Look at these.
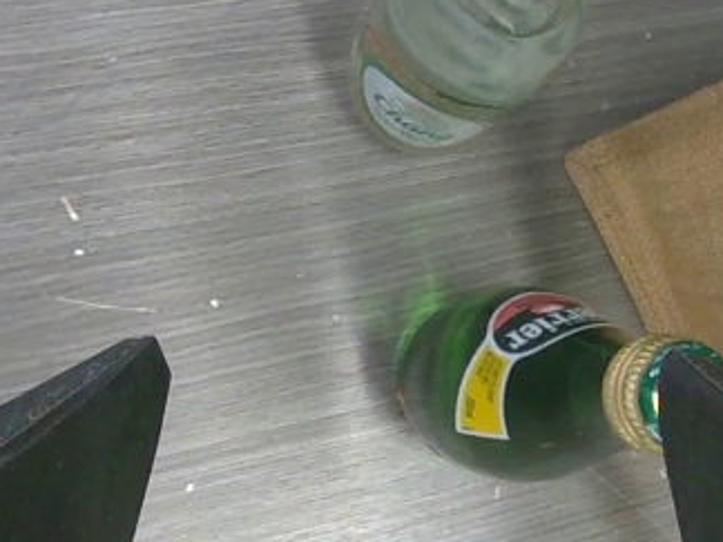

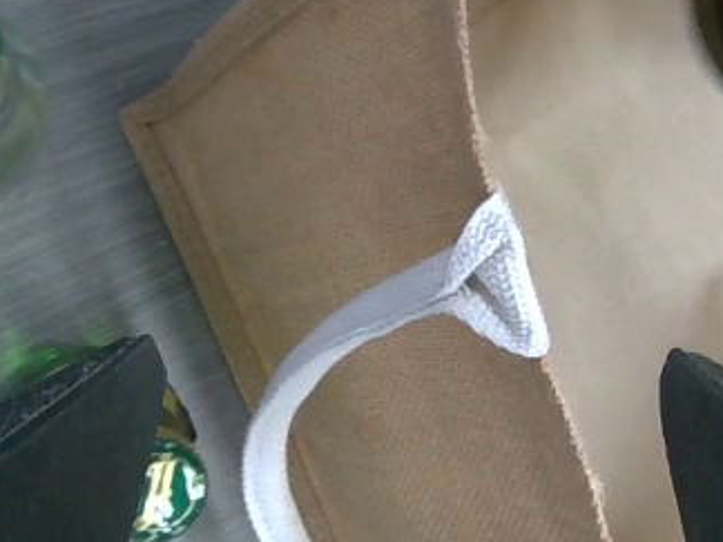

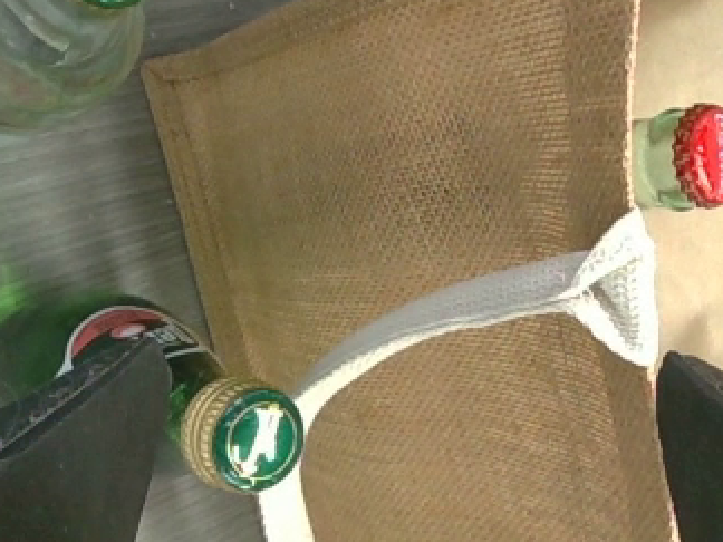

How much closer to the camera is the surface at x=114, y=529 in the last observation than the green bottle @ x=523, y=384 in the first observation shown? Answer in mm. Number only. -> 114
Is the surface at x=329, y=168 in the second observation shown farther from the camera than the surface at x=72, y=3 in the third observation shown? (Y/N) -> Y.
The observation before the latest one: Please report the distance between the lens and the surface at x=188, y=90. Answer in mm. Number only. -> 351
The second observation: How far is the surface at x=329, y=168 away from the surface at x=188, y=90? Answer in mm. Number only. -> 105
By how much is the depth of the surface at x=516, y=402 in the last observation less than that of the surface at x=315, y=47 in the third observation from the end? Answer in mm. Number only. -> 98
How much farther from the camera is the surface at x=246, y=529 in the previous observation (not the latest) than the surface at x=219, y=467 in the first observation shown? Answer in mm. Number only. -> 62
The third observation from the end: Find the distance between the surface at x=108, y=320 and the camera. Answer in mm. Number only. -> 350
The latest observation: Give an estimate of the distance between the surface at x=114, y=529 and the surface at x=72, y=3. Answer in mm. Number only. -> 135
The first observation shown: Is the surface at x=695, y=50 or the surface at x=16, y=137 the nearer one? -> surface at x=16, y=137
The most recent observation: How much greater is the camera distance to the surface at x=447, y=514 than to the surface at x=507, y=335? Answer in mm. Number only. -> 57
